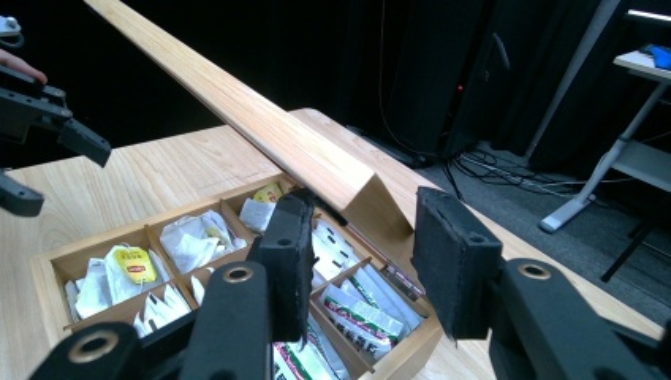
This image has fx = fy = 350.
the yellow-tagged tea bag @ (132, 257) z-depth: 11 in
the yellow-tagged tea bag @ (132, 257) physical width: 1 in
